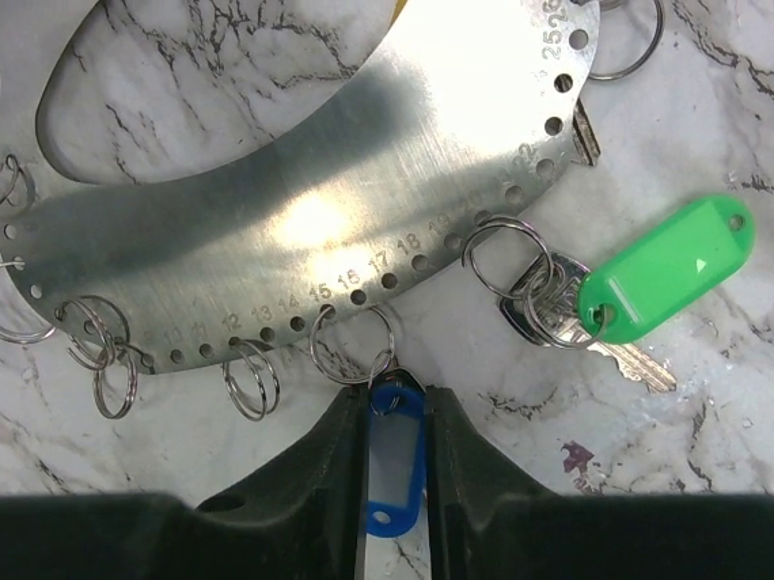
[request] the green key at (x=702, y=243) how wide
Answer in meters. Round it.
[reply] 0.02
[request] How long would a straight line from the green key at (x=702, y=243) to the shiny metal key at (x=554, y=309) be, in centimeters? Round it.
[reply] 4
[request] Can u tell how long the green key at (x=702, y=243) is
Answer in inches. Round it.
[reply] 2
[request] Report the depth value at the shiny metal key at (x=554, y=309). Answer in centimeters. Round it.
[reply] 14
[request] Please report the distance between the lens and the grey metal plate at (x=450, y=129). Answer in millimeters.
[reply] 137
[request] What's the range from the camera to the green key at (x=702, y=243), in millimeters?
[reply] 133
